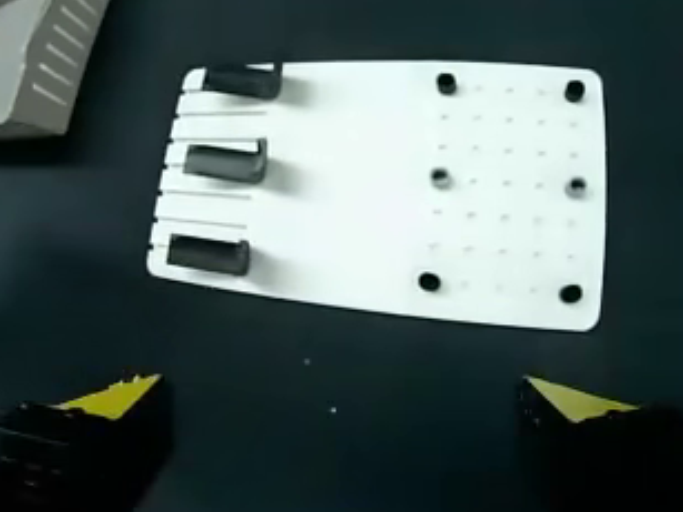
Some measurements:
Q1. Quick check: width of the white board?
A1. About 158 mm

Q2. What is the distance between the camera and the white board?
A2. About 256 mm

